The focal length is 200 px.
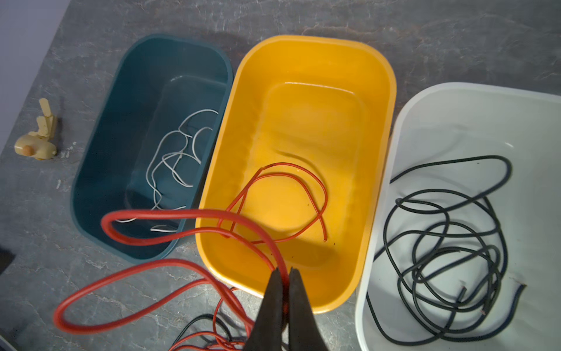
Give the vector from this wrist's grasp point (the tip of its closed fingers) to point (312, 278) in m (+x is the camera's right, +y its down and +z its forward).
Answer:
(0.032, 0.062, 0.120)

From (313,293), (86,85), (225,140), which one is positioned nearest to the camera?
(313,293)

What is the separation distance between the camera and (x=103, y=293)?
287mm

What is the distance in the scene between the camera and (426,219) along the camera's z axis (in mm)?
216

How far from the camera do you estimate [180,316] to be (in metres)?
0.259

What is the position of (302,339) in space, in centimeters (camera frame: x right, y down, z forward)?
(0.5, 4.7, 5.8)

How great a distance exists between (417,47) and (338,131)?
140 mm

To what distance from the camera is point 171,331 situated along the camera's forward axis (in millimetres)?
259

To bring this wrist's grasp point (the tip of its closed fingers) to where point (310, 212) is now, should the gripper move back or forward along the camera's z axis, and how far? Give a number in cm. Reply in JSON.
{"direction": "forward", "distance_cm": 14.7}

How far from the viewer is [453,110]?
196mm

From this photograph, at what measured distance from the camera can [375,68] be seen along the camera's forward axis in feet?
0.644

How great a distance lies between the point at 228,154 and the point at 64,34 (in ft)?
1.513

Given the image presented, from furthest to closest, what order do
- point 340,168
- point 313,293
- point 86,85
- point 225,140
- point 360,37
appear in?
1. point 86,85
2. point 360,37
3. point 340,168
4. point 225,140
5. point 313,293

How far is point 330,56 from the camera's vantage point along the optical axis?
0.700 feet

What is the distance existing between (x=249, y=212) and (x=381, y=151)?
0.168 m

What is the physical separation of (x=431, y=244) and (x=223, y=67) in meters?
0.307

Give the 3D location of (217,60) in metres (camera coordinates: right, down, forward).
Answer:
(-0.081, -0.123, 0.241)

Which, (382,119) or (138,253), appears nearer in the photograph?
(382,119)

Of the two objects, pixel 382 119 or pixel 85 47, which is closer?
pixel 382 119

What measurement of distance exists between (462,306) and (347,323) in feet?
0.381

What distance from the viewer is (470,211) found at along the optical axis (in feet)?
0.689

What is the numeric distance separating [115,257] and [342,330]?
12.89 inches

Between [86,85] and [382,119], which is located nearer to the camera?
[382,119]

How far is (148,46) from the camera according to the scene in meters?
0.256

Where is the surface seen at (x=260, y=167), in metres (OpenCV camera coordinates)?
(-0.031, -0.002, 0.261)

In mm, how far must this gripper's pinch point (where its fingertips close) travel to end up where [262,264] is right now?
144

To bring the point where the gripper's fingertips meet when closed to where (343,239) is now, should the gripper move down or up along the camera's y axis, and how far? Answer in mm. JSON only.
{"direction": "down", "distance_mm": 25}
